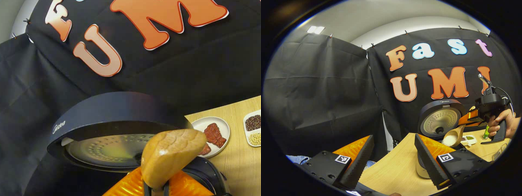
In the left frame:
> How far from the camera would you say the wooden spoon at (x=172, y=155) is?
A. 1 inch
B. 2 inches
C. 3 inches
C.
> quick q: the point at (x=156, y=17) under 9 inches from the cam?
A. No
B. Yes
A.
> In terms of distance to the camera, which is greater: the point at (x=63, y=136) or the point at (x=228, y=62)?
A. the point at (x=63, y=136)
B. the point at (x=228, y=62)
B.
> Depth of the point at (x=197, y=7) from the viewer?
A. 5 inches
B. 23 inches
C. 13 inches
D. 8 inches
C.
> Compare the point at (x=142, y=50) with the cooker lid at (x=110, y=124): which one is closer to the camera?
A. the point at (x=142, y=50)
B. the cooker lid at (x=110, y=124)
B.
